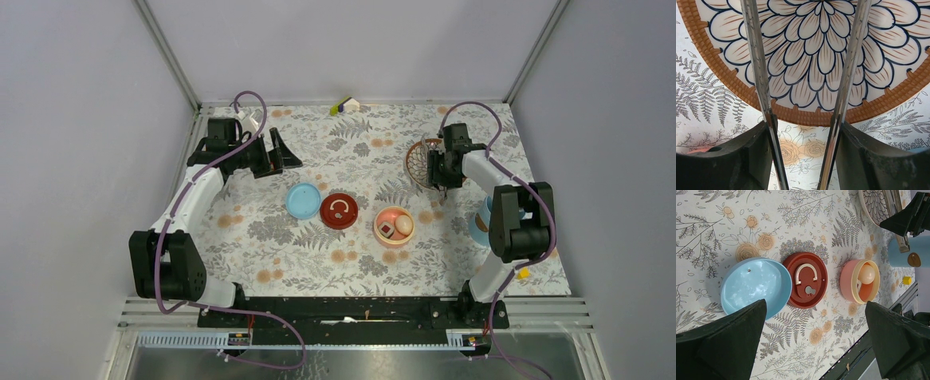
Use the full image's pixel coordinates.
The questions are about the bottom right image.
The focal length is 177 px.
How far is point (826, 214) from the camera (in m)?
0.40
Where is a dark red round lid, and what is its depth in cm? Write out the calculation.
Pixel: (806, 286)
Endpoints: (803, 252), (810, 307)
Apparent size = √((810 − 803)² + (307 − 252)²) = 55 px
True size ≈ 11.4 cm
Distance from the camera = focal length × true size / apparent size = 177 × 11.4 / 55 = 36.7 cm
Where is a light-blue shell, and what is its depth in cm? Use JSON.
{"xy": [918, 251], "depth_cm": 54.6}
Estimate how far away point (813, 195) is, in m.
0.37
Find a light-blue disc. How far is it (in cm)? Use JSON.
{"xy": [754, 287], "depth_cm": 28.8}
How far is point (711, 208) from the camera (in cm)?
24.7
